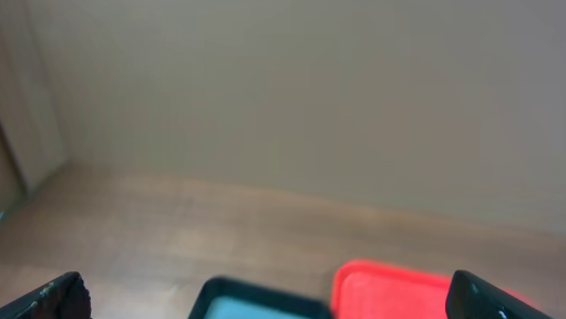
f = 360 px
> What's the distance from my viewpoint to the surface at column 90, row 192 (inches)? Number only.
27.8
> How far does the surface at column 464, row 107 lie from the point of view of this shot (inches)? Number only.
23.4
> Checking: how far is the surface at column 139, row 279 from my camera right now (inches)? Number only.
21.6
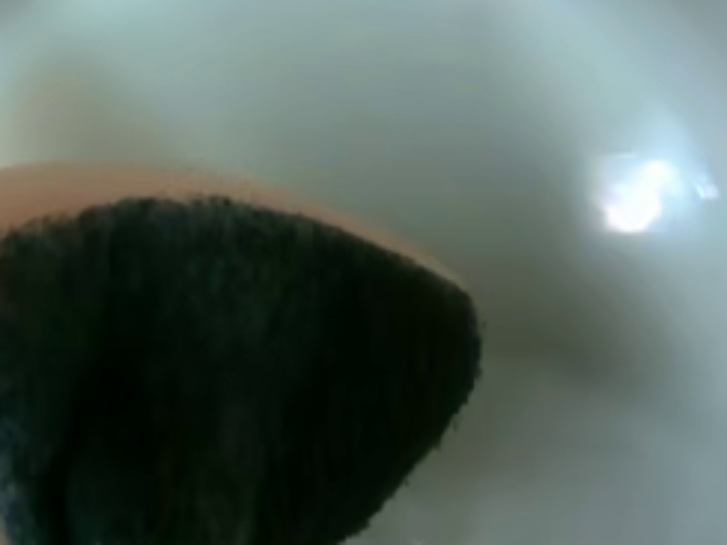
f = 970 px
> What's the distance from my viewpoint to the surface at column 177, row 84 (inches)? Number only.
4.7
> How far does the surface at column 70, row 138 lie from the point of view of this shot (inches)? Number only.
4.5
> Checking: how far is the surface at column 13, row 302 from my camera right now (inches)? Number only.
3.1
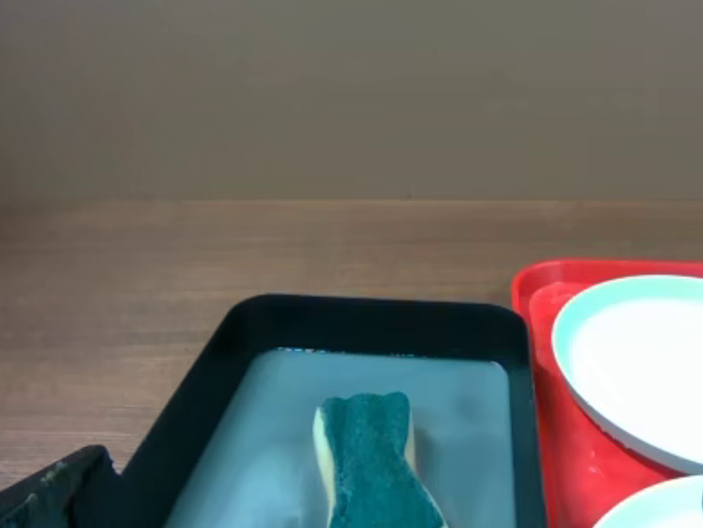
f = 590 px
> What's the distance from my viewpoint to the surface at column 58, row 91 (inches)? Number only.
24.9
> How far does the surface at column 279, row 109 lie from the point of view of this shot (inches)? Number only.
23.8
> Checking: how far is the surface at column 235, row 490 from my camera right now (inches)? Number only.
12.0
